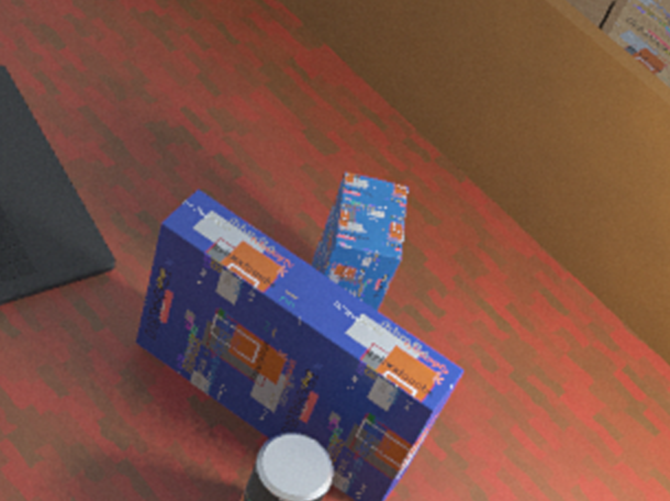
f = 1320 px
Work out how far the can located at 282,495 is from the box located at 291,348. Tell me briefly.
My estimate is 13.3 centimeters.
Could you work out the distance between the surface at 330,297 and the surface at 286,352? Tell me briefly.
Around 6.6 centimeters, point to point.
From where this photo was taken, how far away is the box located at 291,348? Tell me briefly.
Roughly 115.9 centimeters from the viewpoint.
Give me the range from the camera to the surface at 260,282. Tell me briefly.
Somewhere near 114.0 centimeters.
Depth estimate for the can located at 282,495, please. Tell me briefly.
Maybe 109.8 centimeters.
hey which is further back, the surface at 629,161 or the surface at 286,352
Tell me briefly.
The surface at 629,161 lies farther out.
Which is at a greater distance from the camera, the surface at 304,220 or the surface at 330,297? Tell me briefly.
The surface at 304,220, I'd say.
